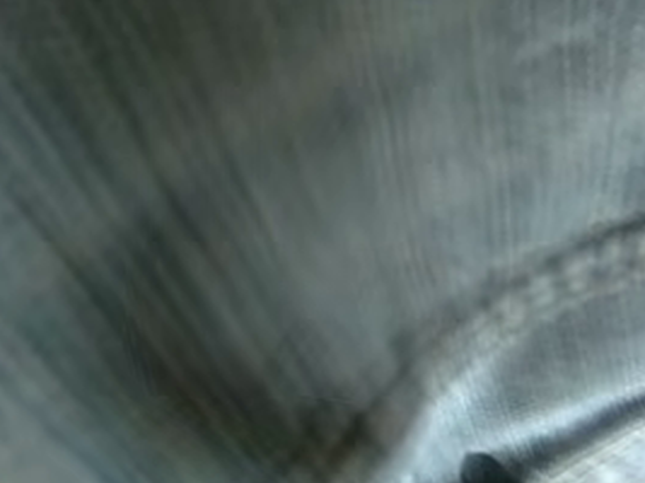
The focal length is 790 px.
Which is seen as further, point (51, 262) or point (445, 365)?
point (445, 365)

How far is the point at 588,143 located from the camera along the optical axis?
0.088 m

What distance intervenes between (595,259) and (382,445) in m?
0.039

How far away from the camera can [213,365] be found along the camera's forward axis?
0.087m

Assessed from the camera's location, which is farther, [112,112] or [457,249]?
[457,249]

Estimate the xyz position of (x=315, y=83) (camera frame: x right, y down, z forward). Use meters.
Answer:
(-0.001, -0.014, 0.068)

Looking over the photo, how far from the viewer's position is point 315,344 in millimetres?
93

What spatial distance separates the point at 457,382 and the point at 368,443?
15 millimetres

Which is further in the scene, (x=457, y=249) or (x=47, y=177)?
(x=457, y=249)

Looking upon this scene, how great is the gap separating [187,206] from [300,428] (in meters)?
0.045

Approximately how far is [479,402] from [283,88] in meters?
0.067

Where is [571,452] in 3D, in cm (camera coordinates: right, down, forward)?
(4.4, 3.8, 14.4)

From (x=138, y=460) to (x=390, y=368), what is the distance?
0.108ft

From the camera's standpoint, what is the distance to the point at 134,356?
0.265ft

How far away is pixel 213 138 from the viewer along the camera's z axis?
0.067 meters

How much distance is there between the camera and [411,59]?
71 millimetres

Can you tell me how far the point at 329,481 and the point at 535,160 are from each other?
2.18 inches

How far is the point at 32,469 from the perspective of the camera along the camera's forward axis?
0.284ft

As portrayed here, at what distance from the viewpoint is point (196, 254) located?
0.075m

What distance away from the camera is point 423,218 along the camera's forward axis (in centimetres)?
8.6

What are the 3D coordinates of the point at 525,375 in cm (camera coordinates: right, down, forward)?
(2.9, 1.9, 11.4)
